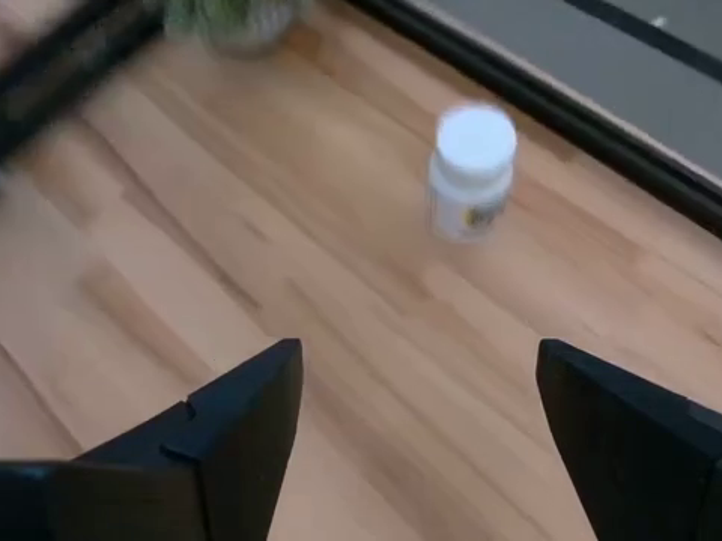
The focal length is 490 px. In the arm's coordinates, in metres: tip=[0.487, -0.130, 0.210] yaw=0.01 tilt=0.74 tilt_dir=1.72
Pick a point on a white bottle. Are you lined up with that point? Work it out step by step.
White bottle: pixel (471, 163)
Where the gripper would land if it went straight down: (437, 425)
Offset right in the picture: about 0.023 m
Offset up in the picture: about 0.129 m
Picture right, in the arm's axes = (cos(yaw), sin(yaw)) = (cos(0.01), sin(0.01)) = (1.000, 0.010)
Picture up, in the arm's axes = (-sin(yaw), cos(yaw)) = (-0.010, 1.000)
Move = offset right * picture right + offset up * picture up = 0.023 * (1.000, 0.010) + 0.129 * (-0.010, 1.000) = (0.022, 0.129) m
Goal = tip + move = (0.487, -0.130) + (0.022, 0.129) = (0.509, -0.001) m
Length of the move = sqrt(0.022^2 + 0.129^2) = 0.131 m
Lined up (within 0.02 m)? 0.131 >= 0.02, so no
